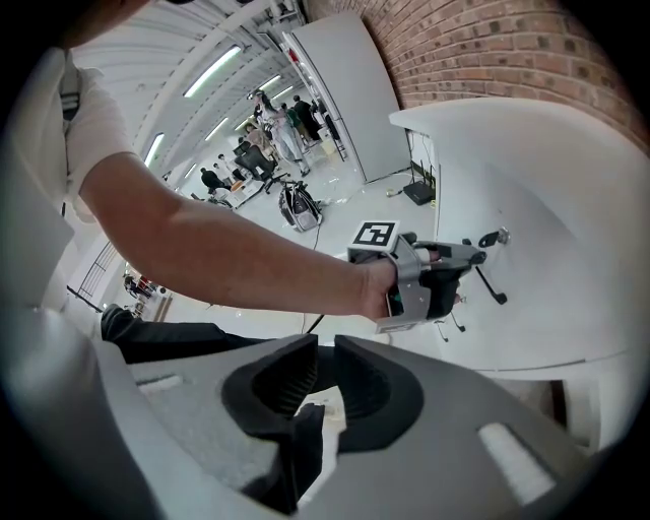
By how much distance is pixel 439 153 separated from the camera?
0.174m

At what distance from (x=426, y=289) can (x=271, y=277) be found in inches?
6.81

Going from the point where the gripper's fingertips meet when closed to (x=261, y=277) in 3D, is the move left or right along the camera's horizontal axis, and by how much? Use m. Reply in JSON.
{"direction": "left", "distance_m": 0.055}

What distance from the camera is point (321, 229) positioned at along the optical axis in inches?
54.64

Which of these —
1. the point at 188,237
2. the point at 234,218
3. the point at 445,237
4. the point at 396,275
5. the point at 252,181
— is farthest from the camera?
the point at 252,181

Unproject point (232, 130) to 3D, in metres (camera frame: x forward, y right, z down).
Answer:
(4.363, -3.599, -5.003)

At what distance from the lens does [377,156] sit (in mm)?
1250

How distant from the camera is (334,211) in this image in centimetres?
145.6

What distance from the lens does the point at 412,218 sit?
97.3 cm

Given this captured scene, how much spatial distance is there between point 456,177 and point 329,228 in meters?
1.199

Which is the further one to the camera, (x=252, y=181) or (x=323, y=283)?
(x=252, y=181)

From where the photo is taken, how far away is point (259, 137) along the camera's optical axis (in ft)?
11.276

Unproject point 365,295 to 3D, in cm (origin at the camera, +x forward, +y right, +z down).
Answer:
(17.9, 4.9, 4.3)

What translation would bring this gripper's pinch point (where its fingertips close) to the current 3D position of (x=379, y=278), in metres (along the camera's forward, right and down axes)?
(0.071, 0.073, -0.029)

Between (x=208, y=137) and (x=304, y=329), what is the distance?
24.543ft

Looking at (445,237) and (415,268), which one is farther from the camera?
(445,237)

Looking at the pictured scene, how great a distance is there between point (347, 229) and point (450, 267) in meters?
1.084

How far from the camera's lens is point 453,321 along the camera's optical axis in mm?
308

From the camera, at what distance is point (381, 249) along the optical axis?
0.619 ft

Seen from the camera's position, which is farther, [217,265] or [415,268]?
[415,268]

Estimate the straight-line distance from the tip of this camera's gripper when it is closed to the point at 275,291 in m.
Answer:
0.066

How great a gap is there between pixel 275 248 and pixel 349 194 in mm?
1554

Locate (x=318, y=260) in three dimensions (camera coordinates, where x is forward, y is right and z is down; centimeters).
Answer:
(17.4, -0.7, 0.2)

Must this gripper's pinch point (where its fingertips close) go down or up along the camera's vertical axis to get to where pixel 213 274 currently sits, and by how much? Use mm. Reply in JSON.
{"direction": "up", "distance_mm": 38}

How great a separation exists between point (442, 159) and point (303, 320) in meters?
0.990

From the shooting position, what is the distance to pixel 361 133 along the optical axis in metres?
1.091

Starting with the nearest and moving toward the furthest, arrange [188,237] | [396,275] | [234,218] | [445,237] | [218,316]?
[188,237], [234,218], [396,275], [445,237], [218,316]
